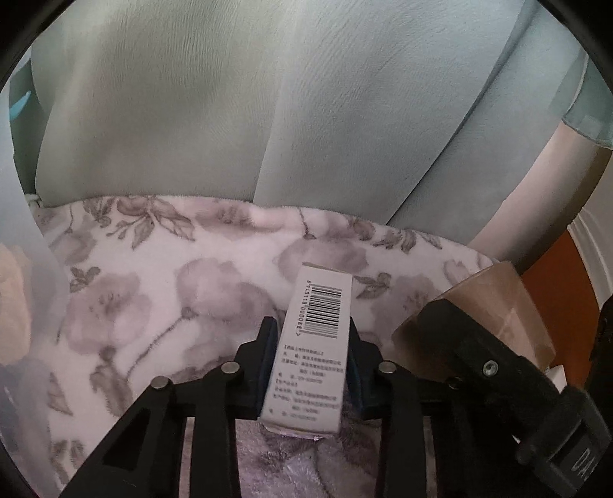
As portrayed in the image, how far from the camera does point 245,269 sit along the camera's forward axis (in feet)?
0.488

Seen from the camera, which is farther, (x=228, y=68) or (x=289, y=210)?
(x=289, y=210)

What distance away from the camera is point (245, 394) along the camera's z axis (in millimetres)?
68

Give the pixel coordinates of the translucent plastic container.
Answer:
(23, 291)

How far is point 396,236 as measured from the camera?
0.626 feet

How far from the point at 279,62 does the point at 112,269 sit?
0.165m

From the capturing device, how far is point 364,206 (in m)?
0.172

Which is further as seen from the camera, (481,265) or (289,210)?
(481,265)

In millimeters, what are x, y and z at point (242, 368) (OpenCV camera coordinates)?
(-22, 38, 77)

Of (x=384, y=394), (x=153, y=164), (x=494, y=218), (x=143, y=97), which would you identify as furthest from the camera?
(x=494, y=218)

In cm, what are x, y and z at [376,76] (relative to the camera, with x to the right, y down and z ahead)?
(3.4, -9.0, 8.4)

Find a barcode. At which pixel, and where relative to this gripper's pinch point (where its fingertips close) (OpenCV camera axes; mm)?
(323,310), offset (8, -16, -37)

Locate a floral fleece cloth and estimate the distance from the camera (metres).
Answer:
(172,276), 0.133 metres

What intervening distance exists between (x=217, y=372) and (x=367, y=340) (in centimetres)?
9.4

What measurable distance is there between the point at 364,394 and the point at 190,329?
0.315ft

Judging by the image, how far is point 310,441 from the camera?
92mm

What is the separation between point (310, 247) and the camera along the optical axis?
0.171 m

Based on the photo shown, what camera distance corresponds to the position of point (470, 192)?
0.156 metres

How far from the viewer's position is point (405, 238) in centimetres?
19.4

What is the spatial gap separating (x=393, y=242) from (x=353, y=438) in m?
0.152
